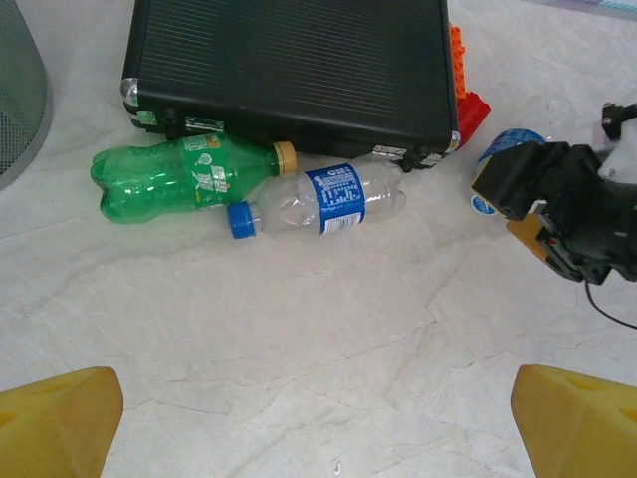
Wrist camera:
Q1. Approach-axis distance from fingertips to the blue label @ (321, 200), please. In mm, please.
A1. Approximately 235 mm.

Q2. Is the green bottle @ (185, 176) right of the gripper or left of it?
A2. The answer is left.

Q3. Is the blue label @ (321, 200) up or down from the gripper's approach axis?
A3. Move the gripper down.

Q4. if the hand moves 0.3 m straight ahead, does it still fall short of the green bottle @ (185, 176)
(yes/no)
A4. No

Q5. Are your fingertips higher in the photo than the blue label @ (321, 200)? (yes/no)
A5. No.

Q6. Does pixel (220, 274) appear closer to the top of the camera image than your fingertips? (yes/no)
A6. Yes.

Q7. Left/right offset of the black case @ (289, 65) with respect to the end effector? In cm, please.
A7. Best guess: 2.1 cm to the left.

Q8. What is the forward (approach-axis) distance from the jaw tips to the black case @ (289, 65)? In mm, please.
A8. Still 302 mm.

